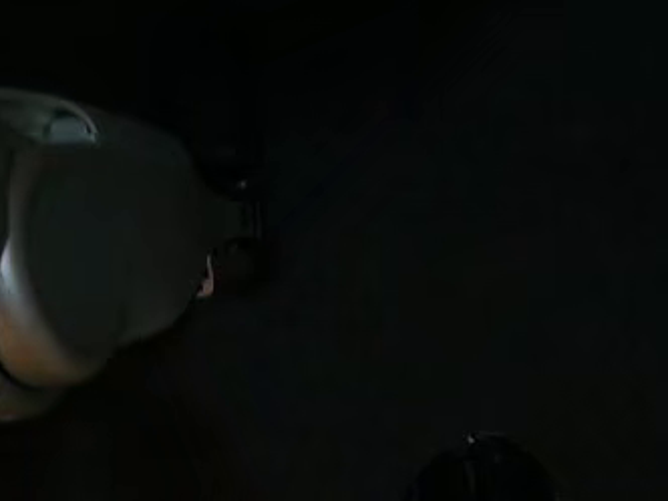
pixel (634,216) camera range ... 58 centimeters
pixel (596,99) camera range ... 59 centimeters
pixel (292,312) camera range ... 61 centimeters
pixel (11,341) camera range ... 23 centimeters
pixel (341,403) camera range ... 61 centimeters
